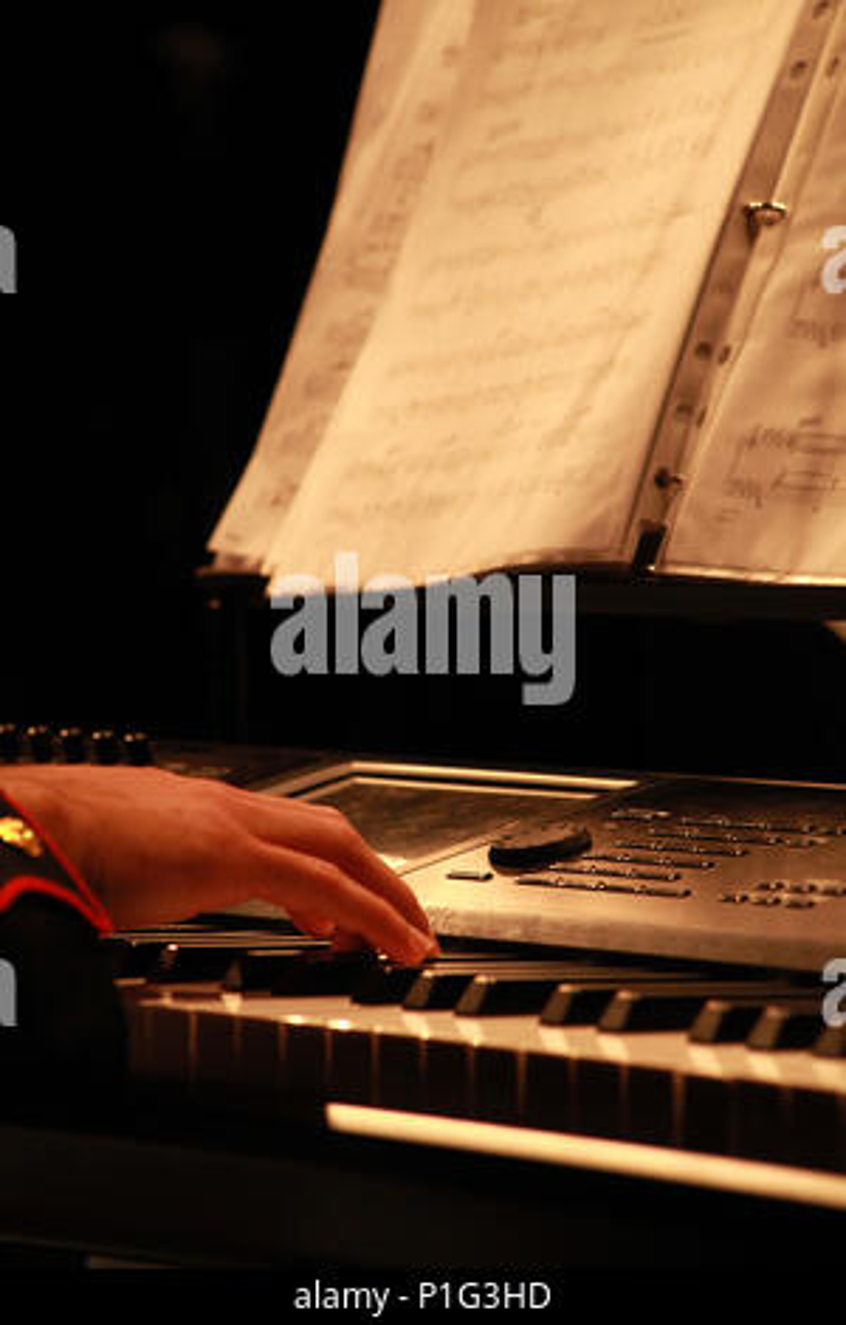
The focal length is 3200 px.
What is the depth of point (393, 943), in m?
1.204
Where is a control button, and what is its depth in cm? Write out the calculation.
Location: (540, 844)
Edges: (489, 855), (590, 838)
Apparent size = √((590 - 489)² + (855 - 838)²) = 102 px
True size ≈ 4.1 cm
Distance from the camera = focal length × true size / apparent size = 3200 × 4.1 / 102 = 128.6 cm
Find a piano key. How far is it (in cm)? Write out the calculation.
Location: (537, 988)
Edges: (455, 1005), (675, 974)
Apparent size = √((675 - 455)² + (1005 - 974)²) = 222 px
True size ≈ 7.9 cm
Distance from the camera = focal length × true size / apparent size = 3200 × 7.9 / 222 = 113.9 cm
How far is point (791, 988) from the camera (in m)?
1.131
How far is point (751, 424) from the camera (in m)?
1.396
